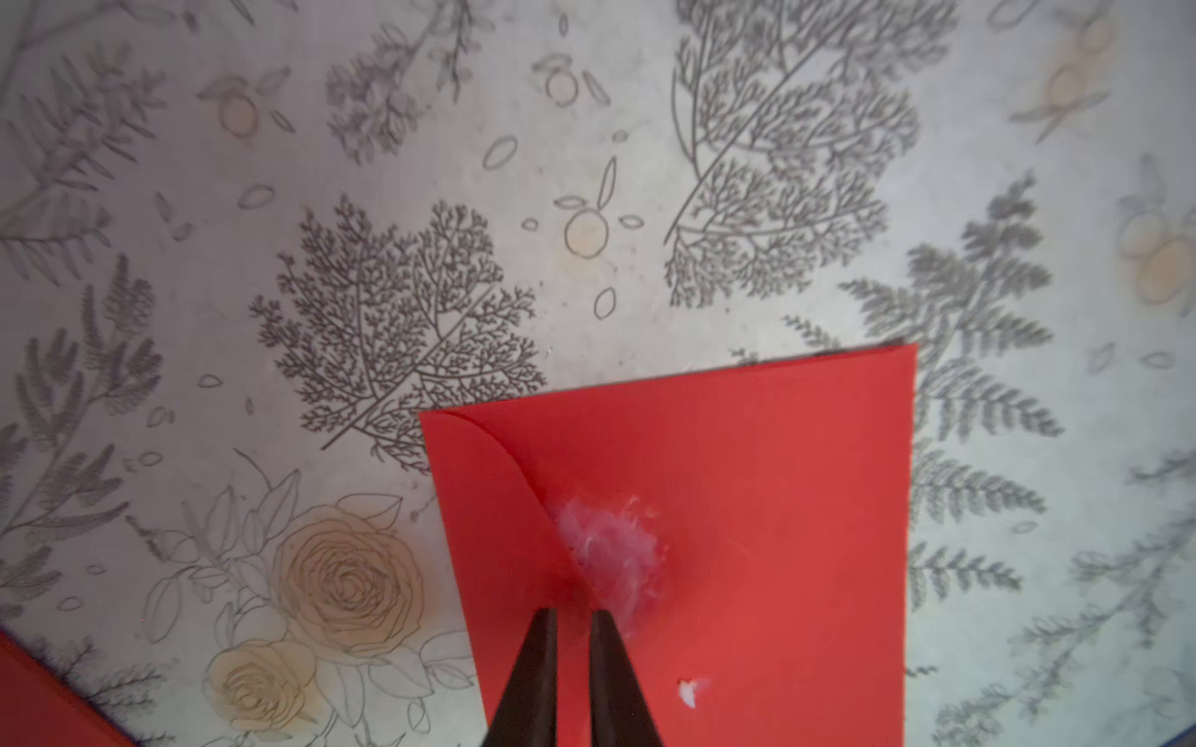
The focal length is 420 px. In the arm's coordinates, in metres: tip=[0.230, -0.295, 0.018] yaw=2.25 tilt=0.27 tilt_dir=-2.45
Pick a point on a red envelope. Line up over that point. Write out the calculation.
Red envelope: at (737, 475)
Spot straight below the gripper: (583, 604)
Error right in the picture ≈ 0.035 m
Error up in the picture ≈ 0.032 m
Picture right, in the arm's axes = (cos(yaw), sin(yaw)) = (cos(2.25), sin(2.25)) = (-0.628, 0.778)
Picture up, in the arm's axes = (-sin(yaw), cos(yaw)) = (-0.778, -0.628)
Move = error right · picture right + error up · picture up = 0.035 · (-0.628, 0.778) + 0.032 · (-0.778, -0.628) = (-0.047, 0.007) m
New position = tip + move = (0.230, -0.295) + (-0.047, 0.007) = (0.183, -0.288) m
Length of the move = √((-0.047)² + 0.007²) = 0.048 m
Lined up before the move (within 0.02 m)? 0.048 ≥ 0.02, so no
